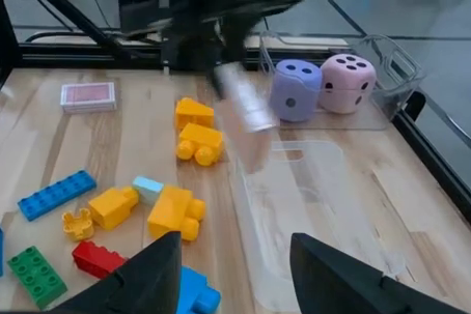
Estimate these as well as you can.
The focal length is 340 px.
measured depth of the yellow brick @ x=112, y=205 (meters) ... 0.411
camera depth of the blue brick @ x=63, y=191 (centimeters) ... 44.7
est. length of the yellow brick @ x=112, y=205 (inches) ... 2.4
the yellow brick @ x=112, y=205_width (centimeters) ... 4.3
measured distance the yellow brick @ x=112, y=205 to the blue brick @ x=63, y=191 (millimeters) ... 85
